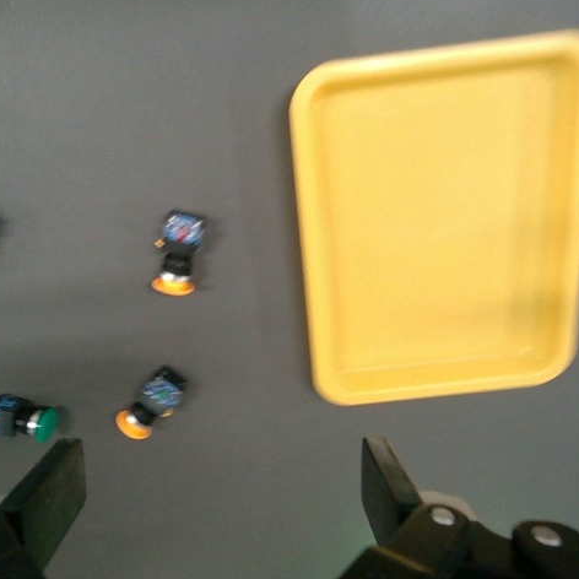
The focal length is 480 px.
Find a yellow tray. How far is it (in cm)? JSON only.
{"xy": [450, 217], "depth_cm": 46.4}
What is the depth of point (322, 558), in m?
0.61
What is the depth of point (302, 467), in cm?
56.6
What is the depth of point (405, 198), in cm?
45.9
